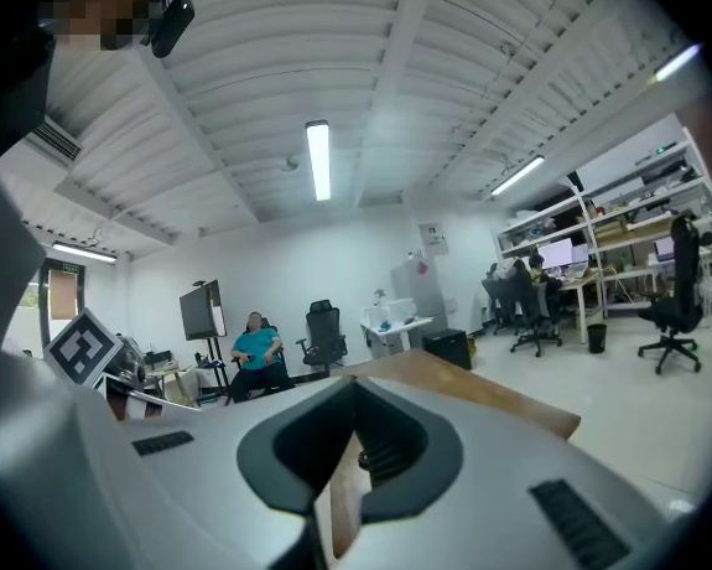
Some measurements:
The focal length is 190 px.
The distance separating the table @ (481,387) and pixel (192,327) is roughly 3.05 m.
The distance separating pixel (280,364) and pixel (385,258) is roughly 2.03 m.
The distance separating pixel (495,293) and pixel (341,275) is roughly 2.31 m.
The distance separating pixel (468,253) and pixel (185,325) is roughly 4.59 m.
